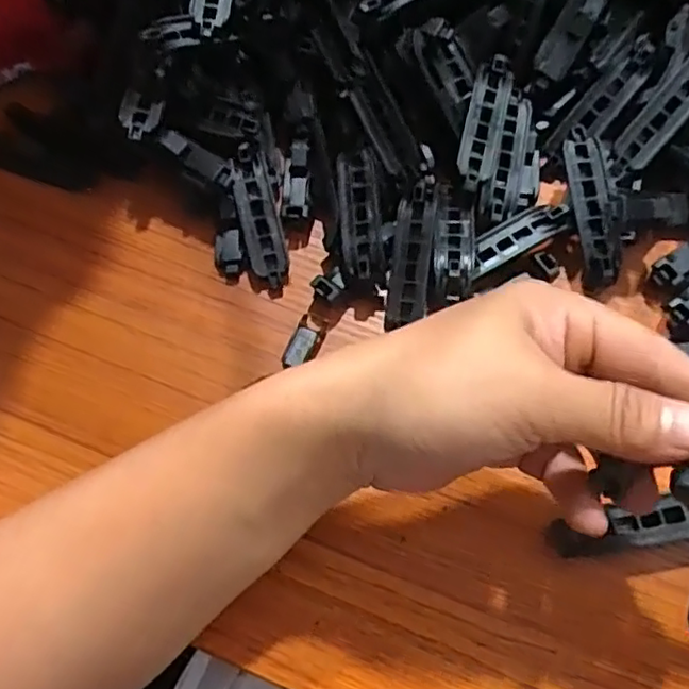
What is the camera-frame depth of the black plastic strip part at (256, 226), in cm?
32.2
